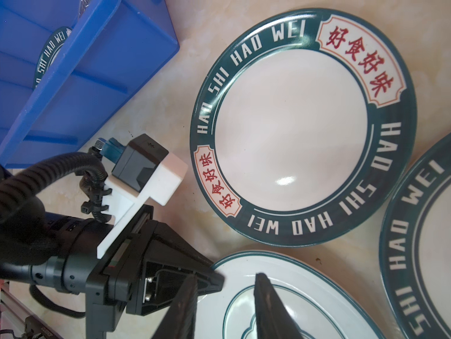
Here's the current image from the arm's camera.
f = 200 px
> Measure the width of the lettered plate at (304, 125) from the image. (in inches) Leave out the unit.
7.0
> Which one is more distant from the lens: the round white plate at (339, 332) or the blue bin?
blue bin
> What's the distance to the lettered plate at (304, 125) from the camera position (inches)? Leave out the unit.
6.6
